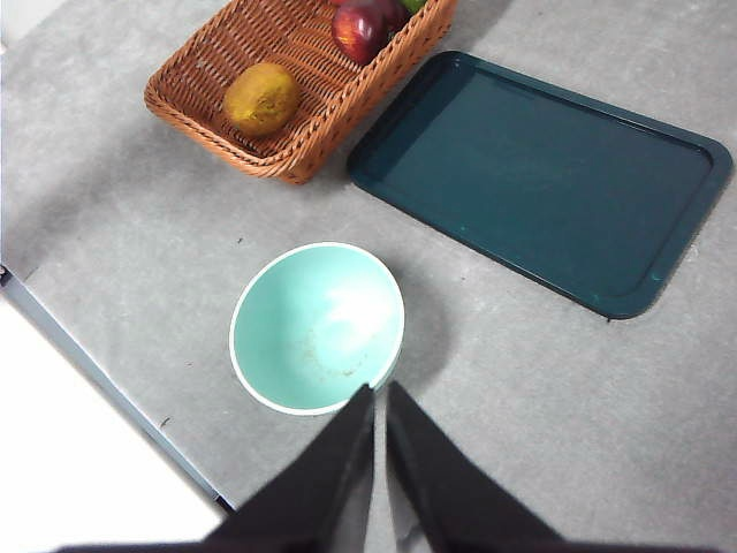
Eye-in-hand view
How long is the flat dark-green tray in actual size?
Answer:
About 27.1cm
i need the depth for the flat dark-green tray
Answer:
About 41.1cm
